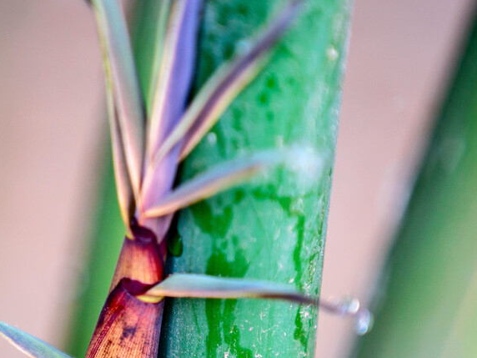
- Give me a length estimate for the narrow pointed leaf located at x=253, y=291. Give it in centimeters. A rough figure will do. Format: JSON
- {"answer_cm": 3}
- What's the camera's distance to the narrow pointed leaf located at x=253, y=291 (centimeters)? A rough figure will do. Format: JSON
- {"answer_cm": 11}
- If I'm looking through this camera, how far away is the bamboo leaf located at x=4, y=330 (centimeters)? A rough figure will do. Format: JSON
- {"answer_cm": 12}
